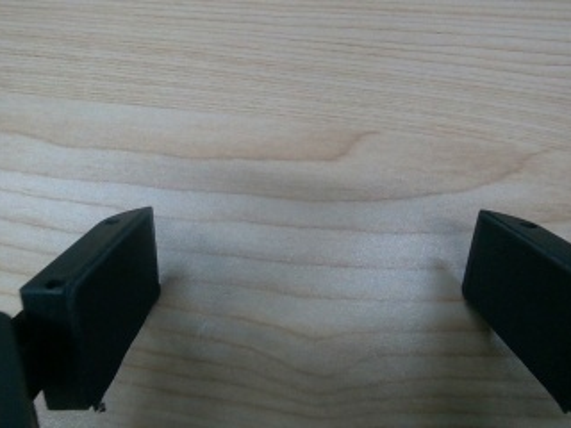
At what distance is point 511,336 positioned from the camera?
0.08 metres

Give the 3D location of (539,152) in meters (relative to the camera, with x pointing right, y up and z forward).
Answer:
(0.083, 0.020, 0.130)

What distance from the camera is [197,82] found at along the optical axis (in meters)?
0.14

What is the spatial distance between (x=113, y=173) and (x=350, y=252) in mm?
79

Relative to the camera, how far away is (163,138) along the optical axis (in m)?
0.13

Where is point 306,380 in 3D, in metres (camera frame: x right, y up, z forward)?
(0.005, -0.042, 0.099)

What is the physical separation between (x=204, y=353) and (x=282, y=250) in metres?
0.04

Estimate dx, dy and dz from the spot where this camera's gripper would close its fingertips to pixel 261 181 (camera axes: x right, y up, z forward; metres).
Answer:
(-0.013, 0.017, 0.010)

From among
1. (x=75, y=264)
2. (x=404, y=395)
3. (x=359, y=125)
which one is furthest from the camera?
(x=359, y=125)

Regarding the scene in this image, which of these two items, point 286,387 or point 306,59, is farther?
point 306,59

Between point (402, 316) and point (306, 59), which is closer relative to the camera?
point (402, 316)

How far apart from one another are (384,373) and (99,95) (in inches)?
5.12

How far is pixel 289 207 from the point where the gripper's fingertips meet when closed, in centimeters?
1.1

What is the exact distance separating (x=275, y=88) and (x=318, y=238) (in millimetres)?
59

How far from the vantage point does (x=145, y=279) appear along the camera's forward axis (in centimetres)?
8.5

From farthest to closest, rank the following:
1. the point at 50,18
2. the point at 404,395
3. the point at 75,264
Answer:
the point at 50,18
the point at 404,395
the point at 75,264

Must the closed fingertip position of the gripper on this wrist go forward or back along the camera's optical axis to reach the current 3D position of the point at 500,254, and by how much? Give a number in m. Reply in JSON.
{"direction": "back", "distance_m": 0.030}

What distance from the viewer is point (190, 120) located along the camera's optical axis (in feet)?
0.43

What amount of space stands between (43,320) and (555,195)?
5.49 inches

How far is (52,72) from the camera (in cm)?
14.1

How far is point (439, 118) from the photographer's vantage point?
0.14m

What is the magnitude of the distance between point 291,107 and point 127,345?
9.3cm

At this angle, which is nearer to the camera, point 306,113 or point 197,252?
point 197,252

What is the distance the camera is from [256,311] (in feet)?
0.35

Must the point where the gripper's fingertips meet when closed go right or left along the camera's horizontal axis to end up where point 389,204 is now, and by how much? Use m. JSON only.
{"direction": "right", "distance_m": 0.027}

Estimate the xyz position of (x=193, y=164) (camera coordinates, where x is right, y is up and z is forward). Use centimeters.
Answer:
(-3.0, 1.6, 12.5)

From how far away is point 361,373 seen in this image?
0.10 meters
